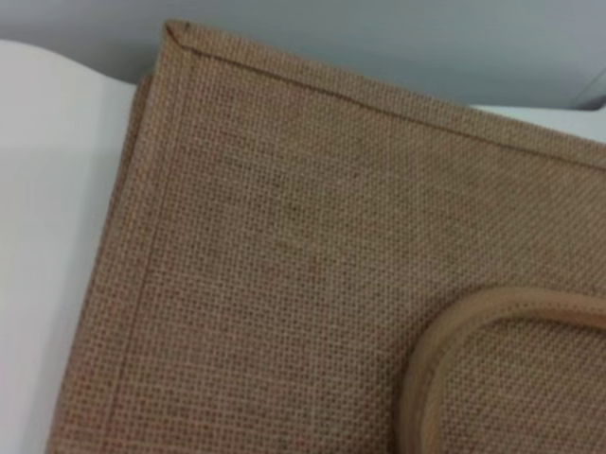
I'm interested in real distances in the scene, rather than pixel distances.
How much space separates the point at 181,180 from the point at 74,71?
0.251 ft

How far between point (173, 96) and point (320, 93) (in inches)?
2.61

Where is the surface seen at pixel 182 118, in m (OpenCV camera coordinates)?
(-0.046, -0.044, 0.231)

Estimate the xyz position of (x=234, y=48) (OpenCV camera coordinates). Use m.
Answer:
(-0.027, -0.079, 0.251)

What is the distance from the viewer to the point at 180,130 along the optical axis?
228 millimetres

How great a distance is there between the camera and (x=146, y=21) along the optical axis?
26.9 centimetres

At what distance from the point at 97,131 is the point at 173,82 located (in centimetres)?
3.7

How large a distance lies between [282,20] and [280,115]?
63 mm

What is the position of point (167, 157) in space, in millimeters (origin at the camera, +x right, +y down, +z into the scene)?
(-49, -28, 221)

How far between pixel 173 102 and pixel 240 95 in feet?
0.096

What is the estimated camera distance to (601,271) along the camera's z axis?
0.264 m

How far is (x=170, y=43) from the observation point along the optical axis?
0.801 feet

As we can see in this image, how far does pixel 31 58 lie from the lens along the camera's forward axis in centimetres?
24.4

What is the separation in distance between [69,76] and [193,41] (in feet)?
0.179

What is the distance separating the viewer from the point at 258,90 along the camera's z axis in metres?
0.249

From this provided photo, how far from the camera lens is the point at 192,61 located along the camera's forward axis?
245 millimetres

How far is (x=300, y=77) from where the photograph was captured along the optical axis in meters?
0.257

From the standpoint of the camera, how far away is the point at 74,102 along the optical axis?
0.240m
